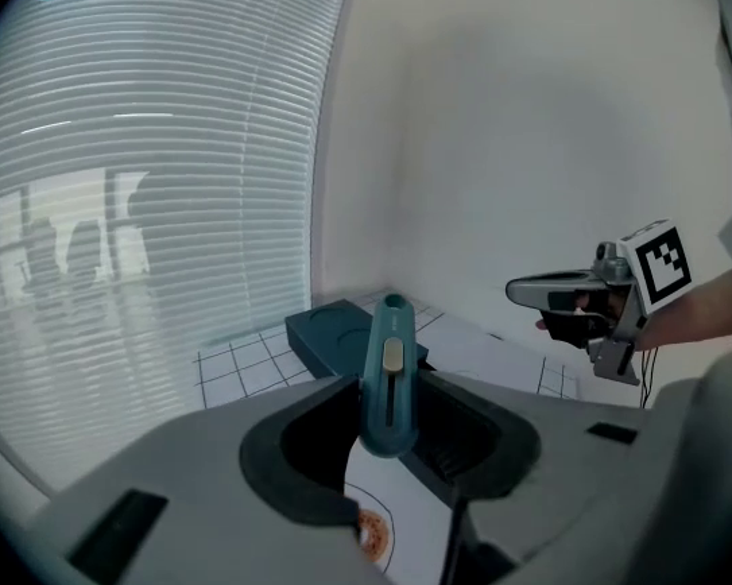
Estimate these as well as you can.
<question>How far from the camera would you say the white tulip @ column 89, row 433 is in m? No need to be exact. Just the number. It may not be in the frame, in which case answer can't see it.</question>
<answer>can't see it</answer>
<question>Depth of the box @ column 324, row 340 from the viewer in m? No need to be exact. Just the number. It may not be in the frame, in which case answer can't see it.</question>
<answer>0.34</answer>
<question>what is distance of pixel column 550, row 394 to the camera
Answer in m. No need to be exact. Just the number.</question>
<answer>0.29</answer>
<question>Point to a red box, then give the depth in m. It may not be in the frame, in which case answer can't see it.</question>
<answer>can't see it</answer>
<question>what depth is pixel column 484, row 100 at
Answer in m. No need to be exact. Just the number.</question>
<answer>0.33</answer>
